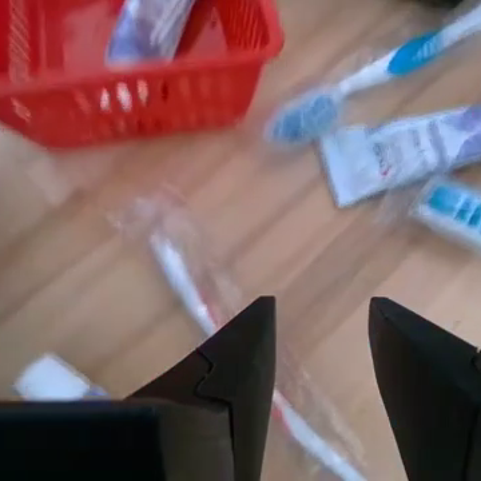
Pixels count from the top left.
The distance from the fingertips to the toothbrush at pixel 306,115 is 10.6 centimeters.
